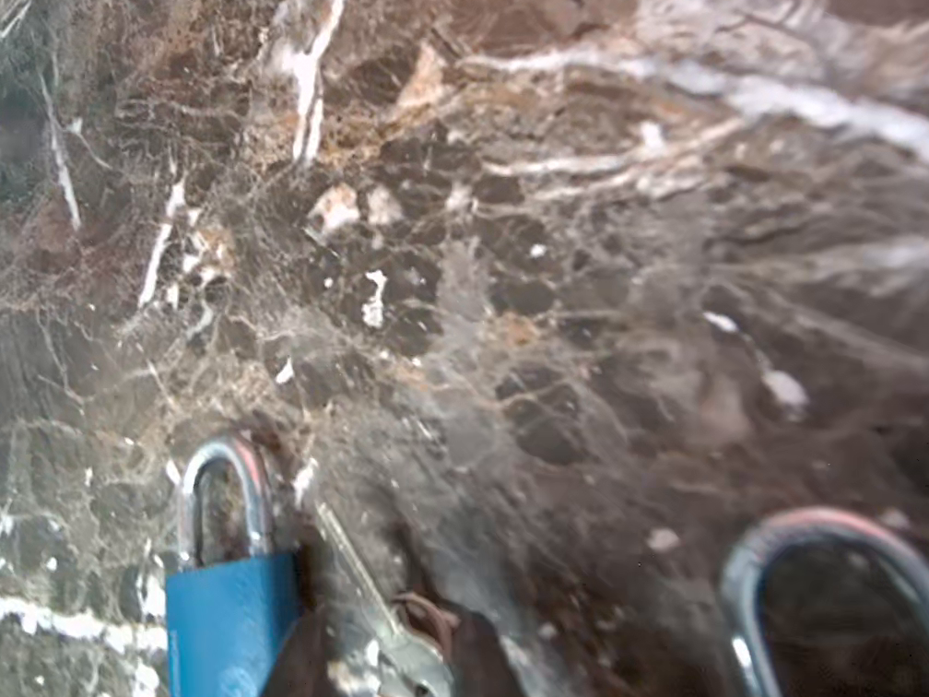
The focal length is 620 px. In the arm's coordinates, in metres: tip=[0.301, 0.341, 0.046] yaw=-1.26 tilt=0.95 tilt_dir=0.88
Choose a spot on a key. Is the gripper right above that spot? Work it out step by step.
Key: pixel (412, 663)
Where the gripper would land: (468, 617)
Offset right in the picture ≈ -0.013 m
Offset up in the picture ≈ -0.008 m
Picture right, in the arm's axes = (cos(yaw), sin(yaw)) = (cos(-1.26), sin(-1.26)) = (0.306, -0.952)
Picture up, in the arm's axes = (-sin(yaw), cos(yaw)) = (0.952, 0.306)
Move = offset right × picture right + offset up × picture up = -0.013 × (0.306, -0.952) + (-0.008) × (0.952, 0.306) = (-0.012, 0.010) m
Target = tip + move = (0.301, 0.341) + (-0.012, 0.010) = (0.289, 0.351) m
Distance to move = √((-0.012)² + 0.010²) = 0.016 m
Lined up (within 0.02 m)? 0.016 < 0.02, so yes
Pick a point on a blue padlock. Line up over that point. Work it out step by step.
Blue padlock: pixel (234, 602)
Where the gripper would land: (468, 617)
Offset right in the picture ≈ -0.049 m
Offset up in the picture ≈ 0.001 m
Picture right, in the arm's axes = (cos(yaw), sin(yaw)) = (cos(-1.26), sin(-1.26)) = (0.306, -0.952)
Picture up, in the arm's axes = (-sin(yaw), cos(yaw)) = (0.952, 0.306)
Move = offset right × picture right + offset up × picture up = -0.049 × (0.306, -0.952) + 0.001 × (0.952, 0.306) = (-0.014, 0.047) m
Target = tip + move = (0.301, 0.341) + (-0.014, 0.047) = (0.287, 0.388) m
Distance to move = √((-0.014)² + 0.047²) = 0.049 m
Lined up before the move (within 0.02 m)? 0.049 ≥ 0.02, so no
